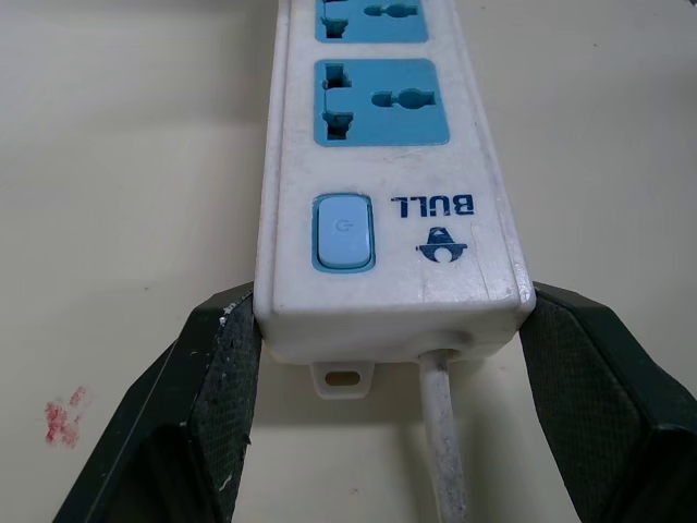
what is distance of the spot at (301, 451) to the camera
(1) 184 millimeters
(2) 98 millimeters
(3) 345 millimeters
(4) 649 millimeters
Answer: 2
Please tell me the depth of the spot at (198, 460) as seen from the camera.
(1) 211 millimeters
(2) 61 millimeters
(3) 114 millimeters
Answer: 2
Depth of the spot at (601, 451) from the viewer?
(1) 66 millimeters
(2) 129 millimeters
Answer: 1
